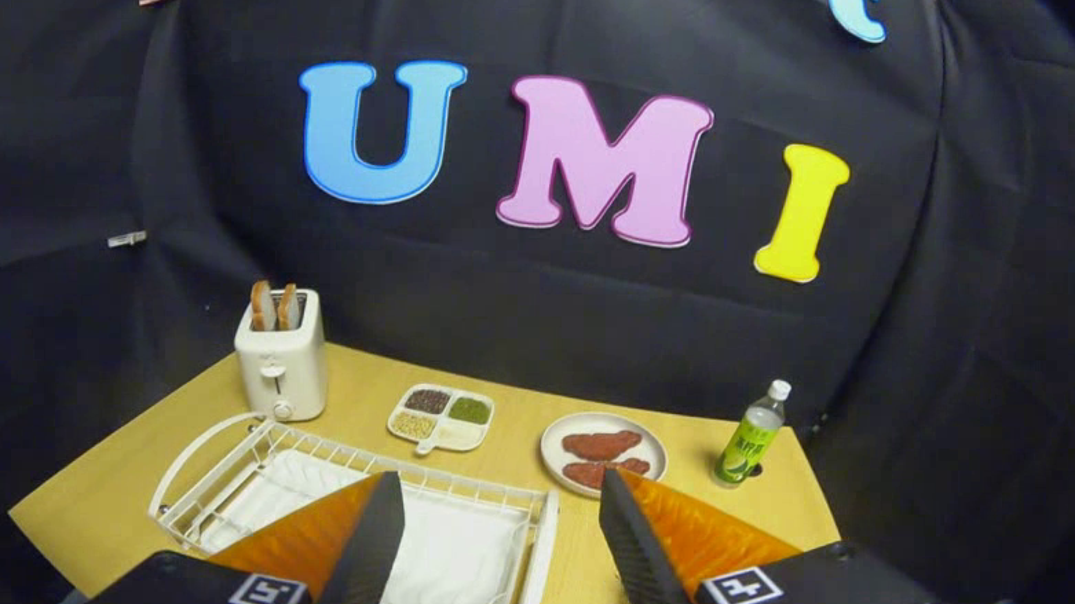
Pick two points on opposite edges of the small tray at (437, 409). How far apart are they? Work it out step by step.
True span ≈ 16.4 cm
Edge pixels: (388, 419), (492, 419)
Span in pixels = 492 - 388 = 104 px
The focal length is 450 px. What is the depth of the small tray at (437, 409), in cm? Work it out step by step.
Depth = focal length · true span / span in pixels = 450 · 16.4 / 104 = 71.0 cm
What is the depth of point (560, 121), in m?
0.719
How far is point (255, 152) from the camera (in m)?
0.789
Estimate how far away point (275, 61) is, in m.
0.710
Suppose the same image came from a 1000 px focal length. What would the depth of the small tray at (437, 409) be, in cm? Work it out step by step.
Depth = focal length · true span / span in pixels = 1000 · 16.4 / 104 = 157.7 cm
